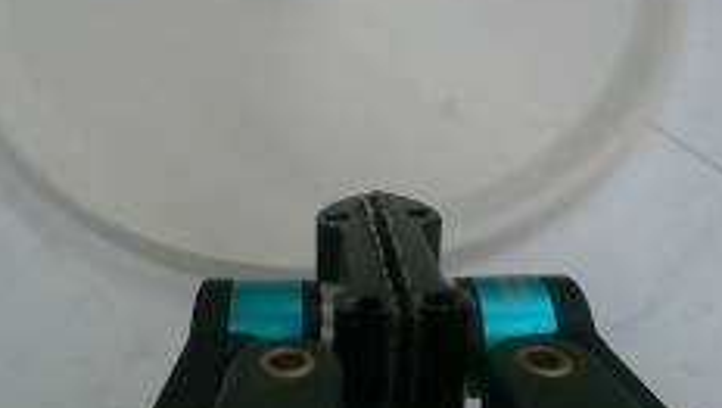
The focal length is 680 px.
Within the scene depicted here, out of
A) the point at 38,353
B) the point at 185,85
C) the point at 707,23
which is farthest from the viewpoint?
the point at 707,23

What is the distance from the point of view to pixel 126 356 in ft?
0.47

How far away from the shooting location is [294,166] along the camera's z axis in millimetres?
155

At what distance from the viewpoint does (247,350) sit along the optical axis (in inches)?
2.77

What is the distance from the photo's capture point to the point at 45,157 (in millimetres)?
153

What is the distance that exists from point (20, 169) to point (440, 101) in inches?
4.15

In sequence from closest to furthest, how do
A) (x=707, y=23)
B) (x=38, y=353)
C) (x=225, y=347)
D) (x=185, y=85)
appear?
(x=225, y=347), (x=38, y=353), (x=185, y=85), (x=707, y=23)

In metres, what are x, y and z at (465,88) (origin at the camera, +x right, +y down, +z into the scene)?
(0.025, -0.028, 0.167)

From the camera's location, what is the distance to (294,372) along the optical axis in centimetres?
6.8

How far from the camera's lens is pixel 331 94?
0.17 meters

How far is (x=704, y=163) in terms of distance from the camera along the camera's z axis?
17.5 cm

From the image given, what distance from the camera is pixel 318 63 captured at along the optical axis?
0.17m

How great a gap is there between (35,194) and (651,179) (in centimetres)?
15.1

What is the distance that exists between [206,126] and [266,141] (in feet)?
0.05

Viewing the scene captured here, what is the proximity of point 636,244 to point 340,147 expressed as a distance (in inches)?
2.85

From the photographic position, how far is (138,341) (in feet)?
0.48

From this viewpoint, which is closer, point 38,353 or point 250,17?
point 38,353

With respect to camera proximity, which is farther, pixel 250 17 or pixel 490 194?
pixel 250 17

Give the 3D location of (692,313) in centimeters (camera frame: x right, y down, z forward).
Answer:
(7.3, 2.4, 15.6)

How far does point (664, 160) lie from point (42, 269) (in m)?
0.15

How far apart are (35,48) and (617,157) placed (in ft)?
0.49

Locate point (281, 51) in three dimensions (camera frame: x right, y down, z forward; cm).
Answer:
(-2.0, -3.8, 17.0)

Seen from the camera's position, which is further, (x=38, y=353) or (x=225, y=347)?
(x=38, y=353)
